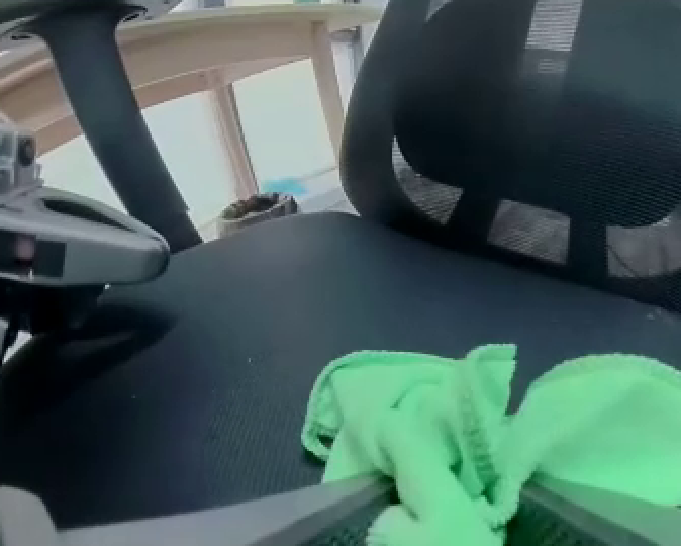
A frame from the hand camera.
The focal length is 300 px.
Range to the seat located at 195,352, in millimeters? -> 208 mm
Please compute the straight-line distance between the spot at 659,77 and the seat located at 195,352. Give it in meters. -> 0.426 m
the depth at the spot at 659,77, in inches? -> 5.8 in
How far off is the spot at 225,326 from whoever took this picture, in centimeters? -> 22.7 cm
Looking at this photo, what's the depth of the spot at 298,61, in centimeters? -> 73.6 cm
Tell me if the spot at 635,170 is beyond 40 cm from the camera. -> no
